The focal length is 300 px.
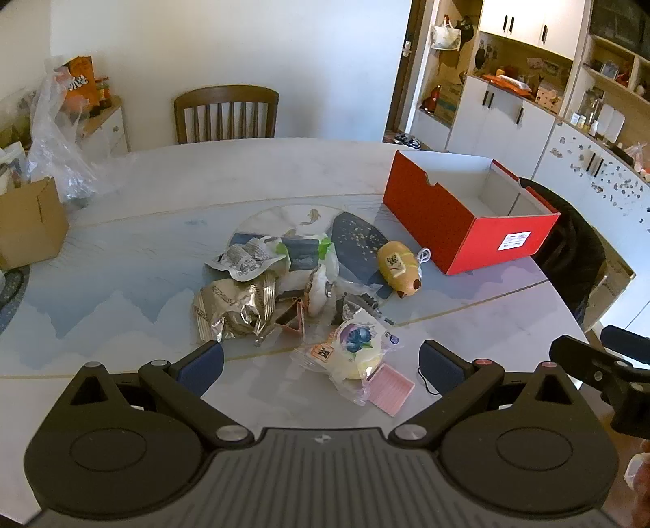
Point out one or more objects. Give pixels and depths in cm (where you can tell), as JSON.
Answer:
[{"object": "pink card", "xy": [390, 388], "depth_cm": 29.3}, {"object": "silver foil wrapper", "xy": [234, 305], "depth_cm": 29.5}, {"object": "wrapped yellow blueberry cake", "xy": [358, 349], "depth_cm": 27.4}, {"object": "yellow pig toy", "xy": [398, 268], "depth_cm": 36.8}, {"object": "wooden chair", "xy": [226, 114], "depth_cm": 117.9}, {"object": "brown cardboard box", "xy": [29, 223]}]

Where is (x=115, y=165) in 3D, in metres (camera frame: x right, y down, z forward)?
(-0.479, -0.249, 0.559)

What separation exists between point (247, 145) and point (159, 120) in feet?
2.526

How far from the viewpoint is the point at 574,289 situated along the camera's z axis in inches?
24.07

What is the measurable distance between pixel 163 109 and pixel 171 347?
1223 millimetres

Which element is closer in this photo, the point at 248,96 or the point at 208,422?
the point at 208,422

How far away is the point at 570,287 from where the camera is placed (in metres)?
0.626

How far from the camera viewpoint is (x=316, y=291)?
1.090 ft

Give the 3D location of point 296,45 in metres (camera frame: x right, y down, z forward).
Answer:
(-0.105, -0.981, 1.043)

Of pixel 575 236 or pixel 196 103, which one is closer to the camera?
pixel 575 236

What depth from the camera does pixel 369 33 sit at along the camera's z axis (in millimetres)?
1067

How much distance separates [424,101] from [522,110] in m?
1.263

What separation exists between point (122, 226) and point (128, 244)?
0.055m

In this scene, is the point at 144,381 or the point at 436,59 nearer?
the point at 144,381

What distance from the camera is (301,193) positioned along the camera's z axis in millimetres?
547

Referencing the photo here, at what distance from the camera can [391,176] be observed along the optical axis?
1.693 ft

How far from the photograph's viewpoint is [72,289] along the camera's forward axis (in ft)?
1.055

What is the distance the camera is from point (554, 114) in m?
1.408
